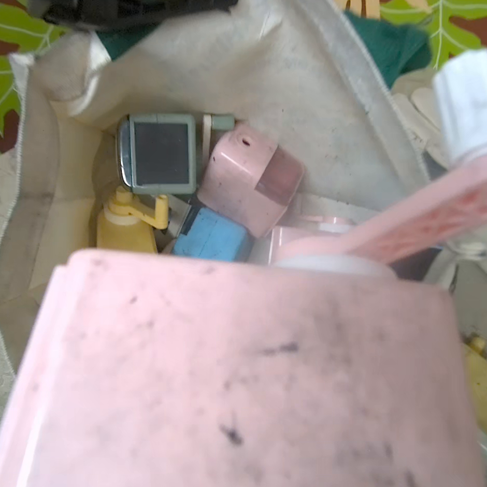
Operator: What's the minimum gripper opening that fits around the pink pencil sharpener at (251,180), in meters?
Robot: 0.076 m
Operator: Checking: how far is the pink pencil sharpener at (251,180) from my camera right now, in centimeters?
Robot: 29.1 cm
